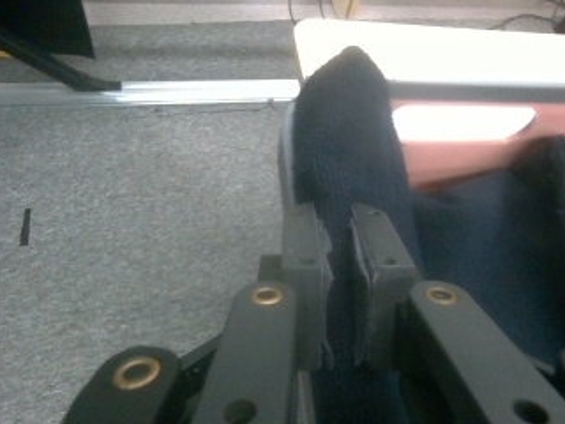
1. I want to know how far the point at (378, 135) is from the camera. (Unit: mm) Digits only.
129
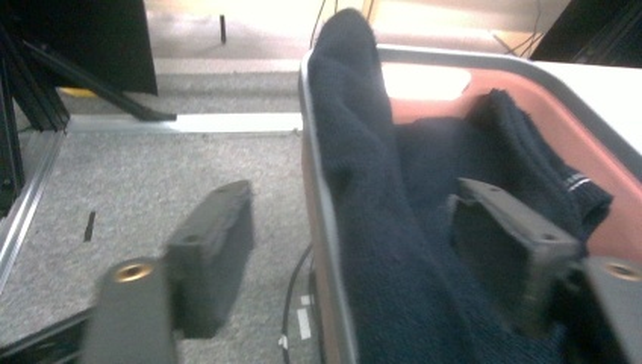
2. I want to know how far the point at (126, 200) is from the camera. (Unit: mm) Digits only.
971
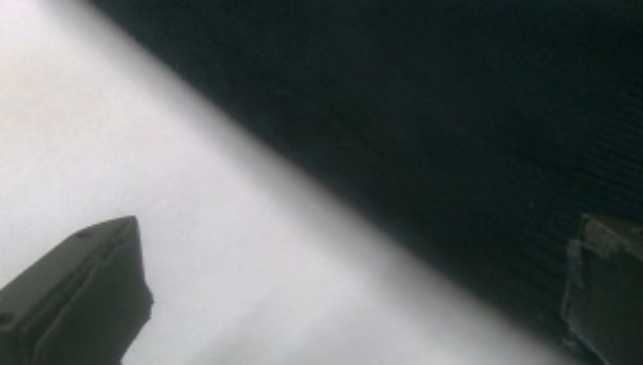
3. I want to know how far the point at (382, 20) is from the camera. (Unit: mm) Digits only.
198
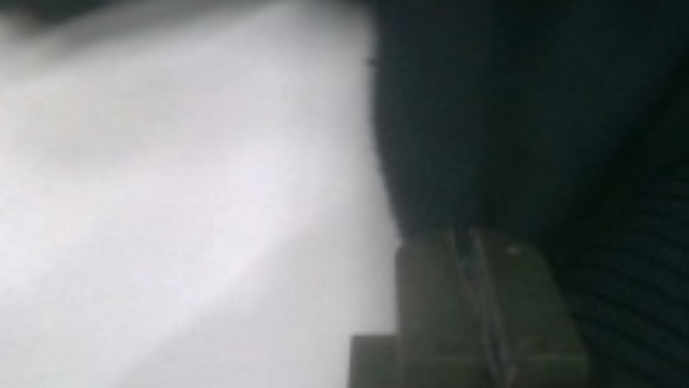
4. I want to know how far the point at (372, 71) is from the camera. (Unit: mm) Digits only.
166
